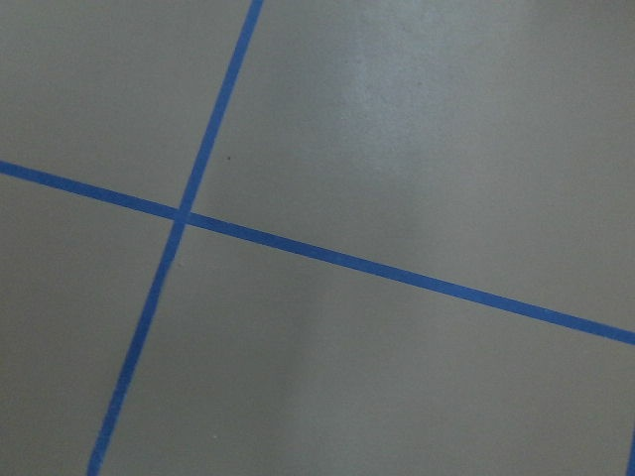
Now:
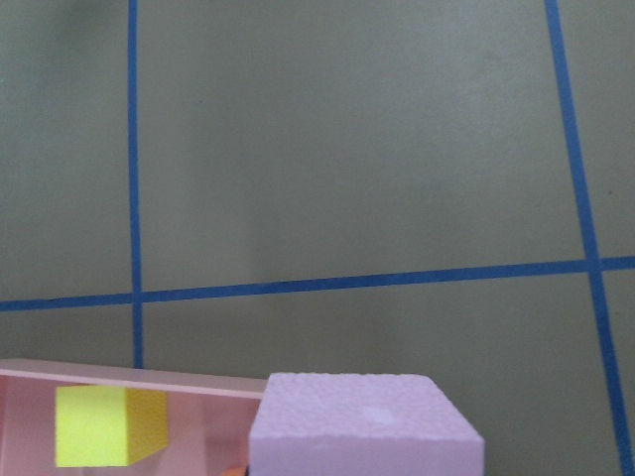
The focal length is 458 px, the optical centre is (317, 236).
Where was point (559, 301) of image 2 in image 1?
[138, 237]
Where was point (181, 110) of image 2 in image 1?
out of view
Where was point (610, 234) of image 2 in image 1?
[211, 194]
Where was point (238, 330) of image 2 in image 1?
out of view
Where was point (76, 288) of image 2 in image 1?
out of view
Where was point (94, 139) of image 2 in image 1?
out of view
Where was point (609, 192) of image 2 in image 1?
[227, 158]
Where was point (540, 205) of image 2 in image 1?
[164, 146]
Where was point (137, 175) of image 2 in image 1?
out of view
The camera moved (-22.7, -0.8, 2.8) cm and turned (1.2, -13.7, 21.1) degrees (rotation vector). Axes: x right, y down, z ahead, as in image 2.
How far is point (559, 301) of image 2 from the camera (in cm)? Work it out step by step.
In image 1: (138, 237)
Lens distortion: small
Without the rotation = (138, 237) rotated by (-1.2, 13.7, -21.1) degrees = (266, 288)
Shift in x = 266 − 559 = -293 px
Pixels from centre = 266 − 317 = -51 px
Depth = (focal length × move right − pixels from centre × move ahead) ÷ shift = (458 × (-22.7) − (-51) × 2.8) ÷ (-293) = (-10396.6 − (-142.8)) ÷ (-293) = -10253.8 ÷ (-293) = 35.0 cm
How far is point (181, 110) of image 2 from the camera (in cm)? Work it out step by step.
In image 1: out of view, so can't triangulate
Depth by eye ≈ 44.3 cm
